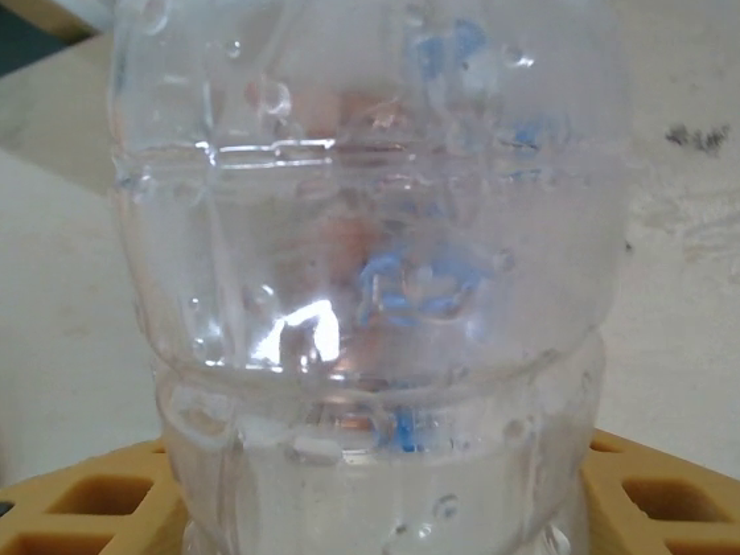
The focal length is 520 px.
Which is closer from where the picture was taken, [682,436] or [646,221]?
[682,436]

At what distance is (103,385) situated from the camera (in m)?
0.469

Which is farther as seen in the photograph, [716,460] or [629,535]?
[716,460]

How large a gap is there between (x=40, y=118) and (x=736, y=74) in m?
0.689

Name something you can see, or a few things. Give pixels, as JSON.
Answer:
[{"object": "clear bottle", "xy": [364, 278]}]

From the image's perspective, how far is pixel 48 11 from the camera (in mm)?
598

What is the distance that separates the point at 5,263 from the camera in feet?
1.899

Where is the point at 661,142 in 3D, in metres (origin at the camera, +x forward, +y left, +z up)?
(0.301, -0.174, 0.081)

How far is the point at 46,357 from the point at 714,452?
1.800 feet

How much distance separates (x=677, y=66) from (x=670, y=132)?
0.044 meters

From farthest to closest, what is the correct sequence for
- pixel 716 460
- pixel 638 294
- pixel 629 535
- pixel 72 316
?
pixel 72 316 > pixel 638 294 > pixel 716 460 > pixel 629 535

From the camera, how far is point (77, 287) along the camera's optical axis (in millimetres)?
515

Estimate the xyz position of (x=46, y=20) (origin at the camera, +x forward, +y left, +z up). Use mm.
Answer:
(611, 382, 304)

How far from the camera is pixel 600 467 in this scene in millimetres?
74

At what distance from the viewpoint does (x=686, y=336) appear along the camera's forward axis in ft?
0.903

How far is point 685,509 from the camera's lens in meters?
0.071

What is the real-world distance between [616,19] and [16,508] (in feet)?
1.267

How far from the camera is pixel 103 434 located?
455mm
